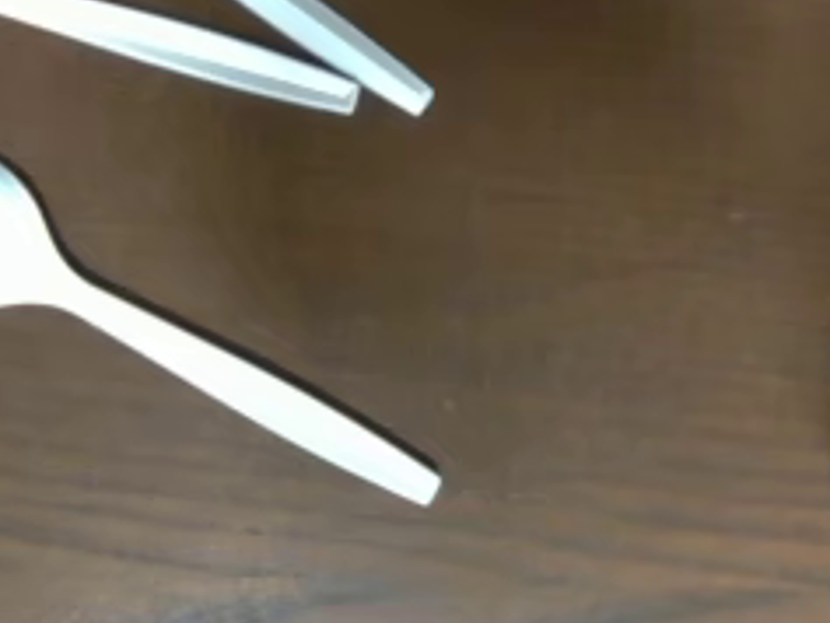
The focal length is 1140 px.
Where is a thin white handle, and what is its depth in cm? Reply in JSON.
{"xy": [232, 379], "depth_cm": 27.8}
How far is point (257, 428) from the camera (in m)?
0.279
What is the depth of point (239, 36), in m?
0.277
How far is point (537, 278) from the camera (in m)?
0.290
